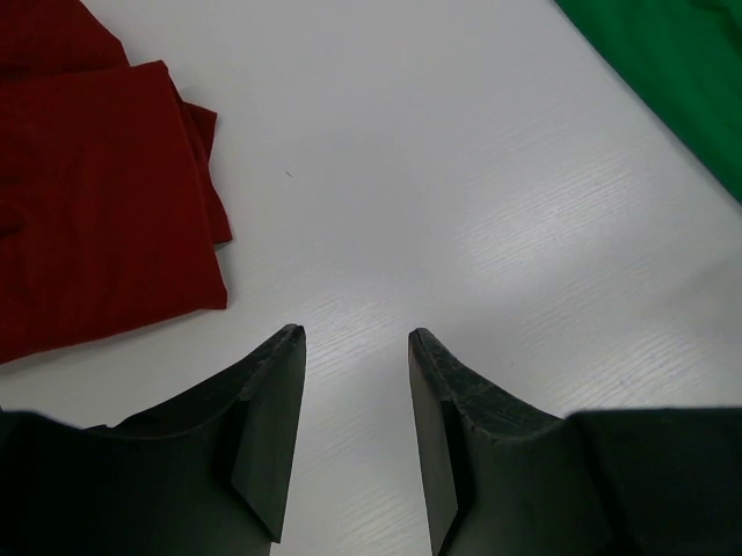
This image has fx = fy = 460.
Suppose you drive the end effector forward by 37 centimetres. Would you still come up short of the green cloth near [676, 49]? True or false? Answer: false
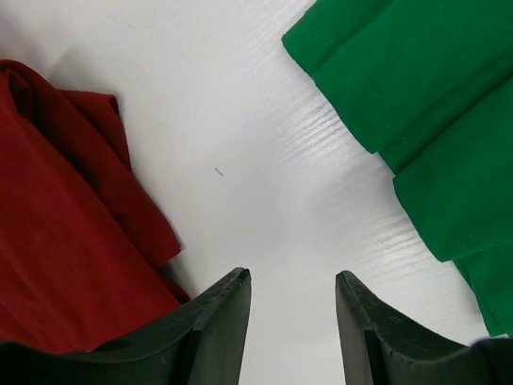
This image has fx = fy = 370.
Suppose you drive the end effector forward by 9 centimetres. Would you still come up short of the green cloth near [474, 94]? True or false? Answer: false
